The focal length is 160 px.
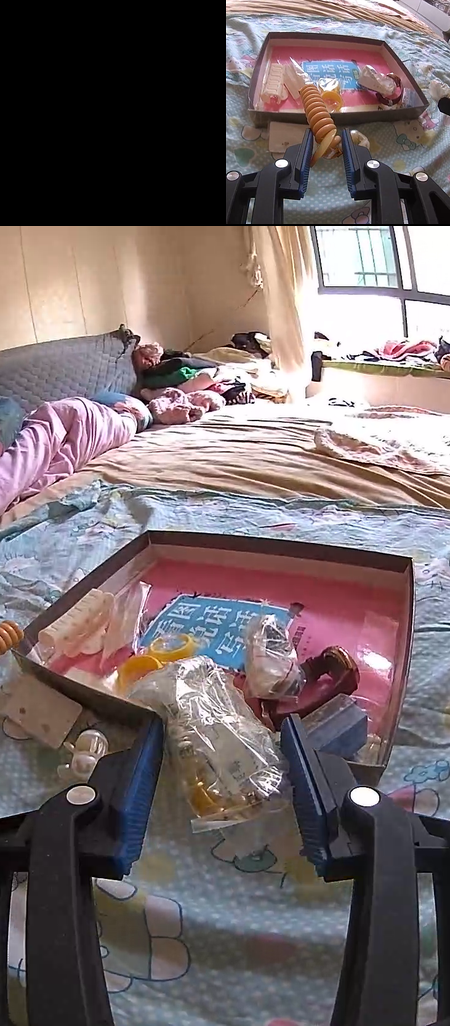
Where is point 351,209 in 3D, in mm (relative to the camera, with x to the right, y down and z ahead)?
(17, 113, 161)

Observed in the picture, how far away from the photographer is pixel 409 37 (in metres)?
0.561

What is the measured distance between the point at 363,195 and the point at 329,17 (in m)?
0.574

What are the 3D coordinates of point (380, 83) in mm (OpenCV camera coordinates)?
(75, -48, 272)

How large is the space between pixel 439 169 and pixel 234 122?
334 millimetres

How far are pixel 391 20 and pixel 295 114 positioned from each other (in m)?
0.709

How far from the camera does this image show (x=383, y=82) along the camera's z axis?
0.895ft

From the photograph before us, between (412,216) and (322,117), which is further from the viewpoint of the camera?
(322,117)

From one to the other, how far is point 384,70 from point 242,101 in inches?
12.24

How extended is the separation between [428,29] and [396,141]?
33.86 inches

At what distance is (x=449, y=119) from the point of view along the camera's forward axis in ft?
1.024

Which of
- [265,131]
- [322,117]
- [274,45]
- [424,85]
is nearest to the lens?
[322,117]

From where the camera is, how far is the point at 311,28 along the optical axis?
0.437 meters

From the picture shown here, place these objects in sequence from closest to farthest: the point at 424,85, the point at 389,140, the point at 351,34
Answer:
the point at 389,140 → the point at 424,85 → the point at 351,34

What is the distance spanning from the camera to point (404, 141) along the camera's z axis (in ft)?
0.841

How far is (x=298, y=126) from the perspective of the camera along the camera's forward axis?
0.211m

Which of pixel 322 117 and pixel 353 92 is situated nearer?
pixel 322 117

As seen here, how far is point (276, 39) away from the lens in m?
0.325

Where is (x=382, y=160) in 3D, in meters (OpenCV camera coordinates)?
(0.065, 0.072, 0.222)

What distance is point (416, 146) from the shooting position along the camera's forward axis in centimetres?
25.3

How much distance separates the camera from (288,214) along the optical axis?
0.145 metres

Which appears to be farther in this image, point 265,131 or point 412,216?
point 265,131

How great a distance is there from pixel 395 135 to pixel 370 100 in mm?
78
